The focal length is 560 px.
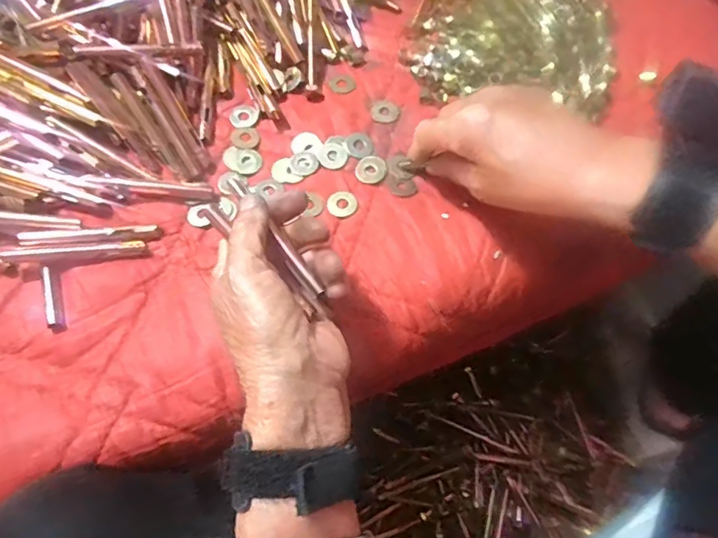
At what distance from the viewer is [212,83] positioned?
45.5 centimetres

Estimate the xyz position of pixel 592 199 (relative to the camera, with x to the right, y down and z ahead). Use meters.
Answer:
(0.130, -0.039, 0.313)

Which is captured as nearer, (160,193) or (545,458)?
(160,193)

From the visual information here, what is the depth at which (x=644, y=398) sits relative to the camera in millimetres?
727

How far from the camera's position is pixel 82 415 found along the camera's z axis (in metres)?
0.348

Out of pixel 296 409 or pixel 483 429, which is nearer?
pixel 296 409

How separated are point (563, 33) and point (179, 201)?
1.080 feet

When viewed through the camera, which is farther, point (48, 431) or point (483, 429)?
point (483, 429)

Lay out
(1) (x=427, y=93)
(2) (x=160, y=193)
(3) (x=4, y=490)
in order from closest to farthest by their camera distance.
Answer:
1. (3) (x=4, y=490)
2. (2) (x=160, y=193)
3. (1) (x=427, y=93)

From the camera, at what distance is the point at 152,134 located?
0.415 m

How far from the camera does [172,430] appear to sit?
1.153 ft

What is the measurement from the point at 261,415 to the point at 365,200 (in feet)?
0.655

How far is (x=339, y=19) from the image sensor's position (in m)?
0.480

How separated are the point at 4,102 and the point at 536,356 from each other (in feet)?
2.273

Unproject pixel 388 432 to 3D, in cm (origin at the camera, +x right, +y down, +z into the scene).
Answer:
(3.4, 19.0, 65.4)

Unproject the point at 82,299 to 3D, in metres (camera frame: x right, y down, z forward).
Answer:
(-0.186, 0.020, 0.380)

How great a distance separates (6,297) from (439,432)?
0.461 metres

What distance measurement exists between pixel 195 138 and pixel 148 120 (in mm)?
34

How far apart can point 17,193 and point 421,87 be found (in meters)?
0.312

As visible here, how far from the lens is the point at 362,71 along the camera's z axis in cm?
47.0

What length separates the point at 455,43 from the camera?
463 mm

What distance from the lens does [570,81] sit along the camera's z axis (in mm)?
440

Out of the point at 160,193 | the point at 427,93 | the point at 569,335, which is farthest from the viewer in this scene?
the point at 569,335
